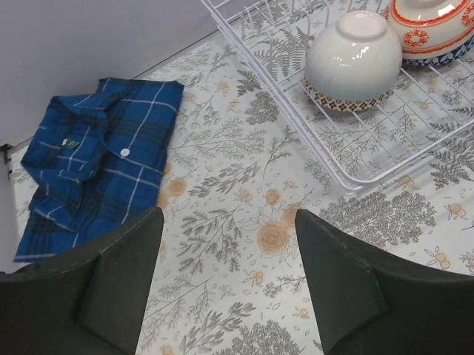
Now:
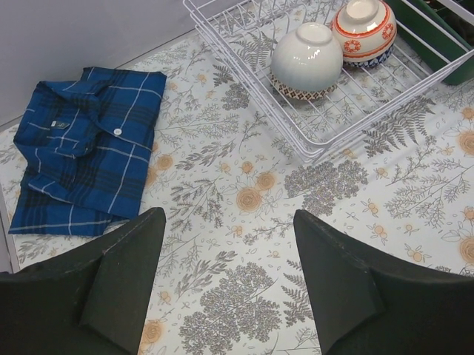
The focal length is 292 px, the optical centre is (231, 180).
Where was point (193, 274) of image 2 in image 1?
[202, 327]
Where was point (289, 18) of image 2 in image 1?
[330, 8]
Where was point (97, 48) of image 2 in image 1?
[111, 57]
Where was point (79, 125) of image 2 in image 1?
[88, 144]
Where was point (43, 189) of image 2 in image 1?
[48, 215]
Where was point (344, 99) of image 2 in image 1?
[402, 109]
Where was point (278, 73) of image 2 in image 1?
[313, 79]
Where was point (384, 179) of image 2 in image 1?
[459, 220]
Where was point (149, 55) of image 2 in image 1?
[169, 61]
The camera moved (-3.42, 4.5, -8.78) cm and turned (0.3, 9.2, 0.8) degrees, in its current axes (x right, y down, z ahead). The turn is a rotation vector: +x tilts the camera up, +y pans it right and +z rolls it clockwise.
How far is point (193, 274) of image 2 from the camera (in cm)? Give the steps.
In image 1: (202, 327)
Lens distortion: small
Without the rotation = (202, 327) rotated by (-0.3, -9.2, -0.8) degrees = (155, 334)
Parallax in y = 334 - 274 = 60 px
Pixels from centre = 334 - 180 = 154 px
Depth = (focal length * move down - pixels from centre * move ahead) / parallax = (292 * 4.5 - 154 * (-8.78)) / 60 = (1314 - (-1352.12)) / 60 = 2666.12 / 60 = 44.4 cm
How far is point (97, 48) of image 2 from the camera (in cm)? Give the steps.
In image 1: (111, 57)
Lens distortion: small
Without the rotation = (111, 57) rotated by (-0.3, -9.2, -0.8) degrees = (50, 51)
Parallax in x = 50 - 97 = -47 px
Pixels from centre = 50 - 231 = -181 px
Depth = (focal length * move right - pixels from centre * move ahead) / parallax = (292 * (-3.42) - (-181) * (-8.78)) / (-47) = (-998.64 - 1589.18) / (-47) = -2587.82 / (-47) = 55.1 cm
